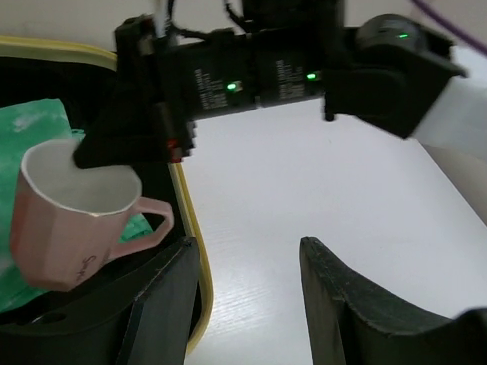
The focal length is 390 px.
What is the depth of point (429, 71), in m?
0.242
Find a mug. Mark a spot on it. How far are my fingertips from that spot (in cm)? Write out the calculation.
Where the fingertips would meet: at (247, 243), depth ≈ 14.9 cm
Mug: at (75, 215), depth ≈ 25.9 cm
Ahead = object depth − fingertip depth = 25.9 − 14.9 = 11.0 cm
Right of the fingertips ≈ -11.9 cm
Down from the fingertips ≈ -0.6 cm
Straight-line distance = √(ahead² + right² + down²) = √(11.0² + (-11.9)² + (-0.6)²) = 16.2 cm
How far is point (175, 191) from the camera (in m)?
0.428
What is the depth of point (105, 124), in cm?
28.8
